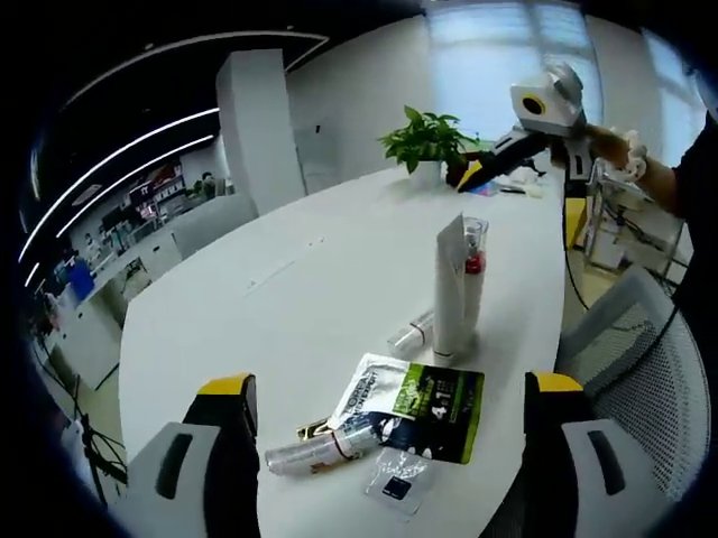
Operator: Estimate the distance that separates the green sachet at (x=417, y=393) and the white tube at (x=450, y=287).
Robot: approximately 13.6 cm
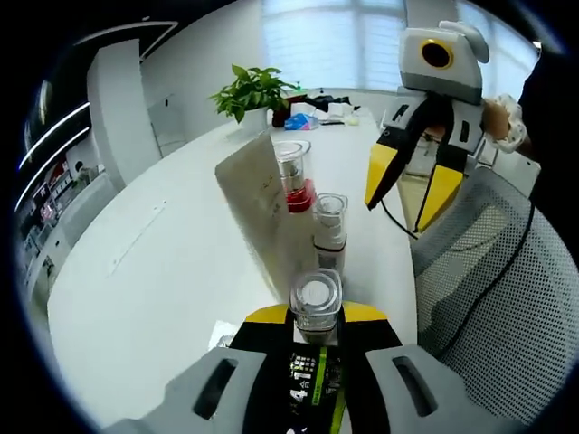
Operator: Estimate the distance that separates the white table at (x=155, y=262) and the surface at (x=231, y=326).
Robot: approximately 21.5 cm
